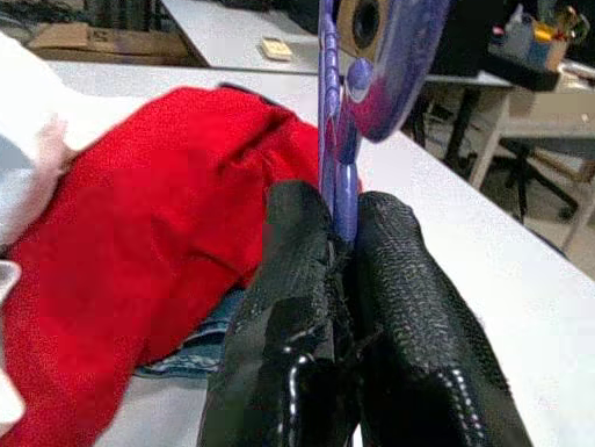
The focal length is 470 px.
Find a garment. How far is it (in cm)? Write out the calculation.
Pixel: (145, 235)
Edges: (10, 375), (273, 107)
Size in the image = sqrt((273 - 10)^2 + (375 - 107)^2) = 375 px
Actual size: about 21.2 cm
Distance from the camera = focal length * actual size / size in the image = 470 * 21.2 / 375 = 26.6 cm
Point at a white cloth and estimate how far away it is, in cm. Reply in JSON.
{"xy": [33, 124], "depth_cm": 22.7}
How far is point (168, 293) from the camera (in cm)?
24.5
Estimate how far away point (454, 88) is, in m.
0.994
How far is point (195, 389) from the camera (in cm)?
24.9
